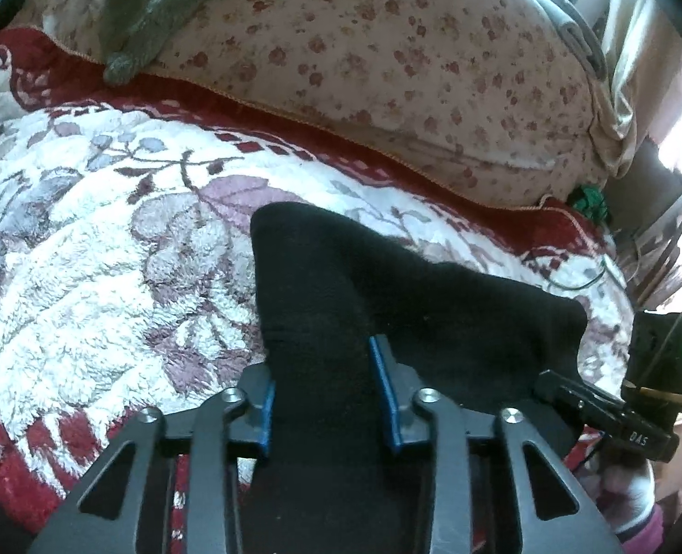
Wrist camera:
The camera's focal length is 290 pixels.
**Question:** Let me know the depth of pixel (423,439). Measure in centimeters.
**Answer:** Approximately 6.8 centimeters.

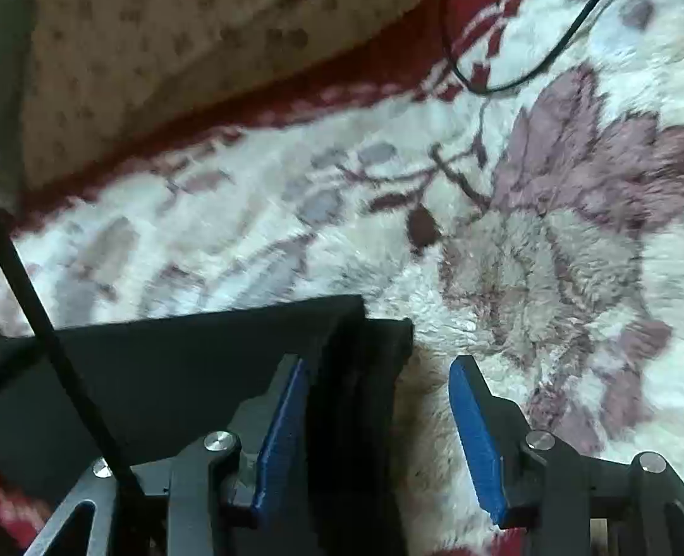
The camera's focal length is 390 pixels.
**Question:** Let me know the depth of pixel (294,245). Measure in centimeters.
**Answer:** Approximately 20.9 centimeters.

